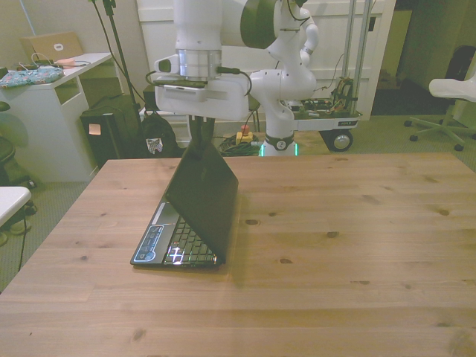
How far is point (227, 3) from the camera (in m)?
0.540
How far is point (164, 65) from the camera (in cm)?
55.5
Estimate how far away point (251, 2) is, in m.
0.522
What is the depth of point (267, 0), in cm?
51.9
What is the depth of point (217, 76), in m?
0.555
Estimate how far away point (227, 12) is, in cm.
54.0
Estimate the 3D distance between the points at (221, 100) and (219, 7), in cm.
15.3
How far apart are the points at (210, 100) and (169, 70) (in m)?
0.093
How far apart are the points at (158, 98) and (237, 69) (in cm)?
18.3
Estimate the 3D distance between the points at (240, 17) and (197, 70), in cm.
12.7
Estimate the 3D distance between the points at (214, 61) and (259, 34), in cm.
9.8
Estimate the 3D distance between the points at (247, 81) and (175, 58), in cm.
13.9
